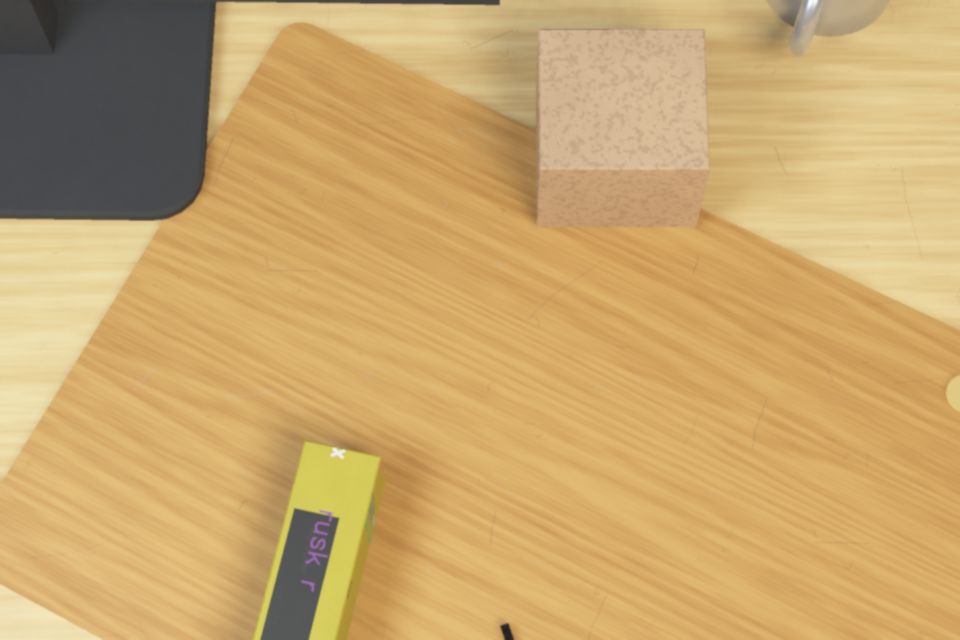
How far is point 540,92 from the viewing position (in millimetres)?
1002

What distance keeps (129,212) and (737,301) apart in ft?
1.031

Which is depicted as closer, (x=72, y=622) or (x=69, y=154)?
(x=72, y=622)

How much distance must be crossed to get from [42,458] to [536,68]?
1.075 feet

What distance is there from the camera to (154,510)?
101.2 cm

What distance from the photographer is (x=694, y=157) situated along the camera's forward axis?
38.98 inches

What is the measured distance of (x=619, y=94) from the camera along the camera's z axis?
3.286 ft

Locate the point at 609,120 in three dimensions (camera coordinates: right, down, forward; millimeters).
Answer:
(63, -97, 997)

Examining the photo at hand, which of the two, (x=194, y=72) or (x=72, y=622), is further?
(x=194, y=72)

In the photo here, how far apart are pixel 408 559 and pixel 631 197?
0.689ft

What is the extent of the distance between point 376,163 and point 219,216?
0.282 feet

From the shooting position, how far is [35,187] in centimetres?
105.9

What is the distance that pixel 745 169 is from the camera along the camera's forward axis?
107.3cm

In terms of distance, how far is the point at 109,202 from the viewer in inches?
41.57

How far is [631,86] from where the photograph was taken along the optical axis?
3.290ft

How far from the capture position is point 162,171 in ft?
3.482

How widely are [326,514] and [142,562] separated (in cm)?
10.4

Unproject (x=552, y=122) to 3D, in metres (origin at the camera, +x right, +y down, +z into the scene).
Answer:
(0.035, -0.096, 0.997)

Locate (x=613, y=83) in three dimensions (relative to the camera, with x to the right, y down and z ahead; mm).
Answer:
(65, -115, 1003)

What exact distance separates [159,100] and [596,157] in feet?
0.793
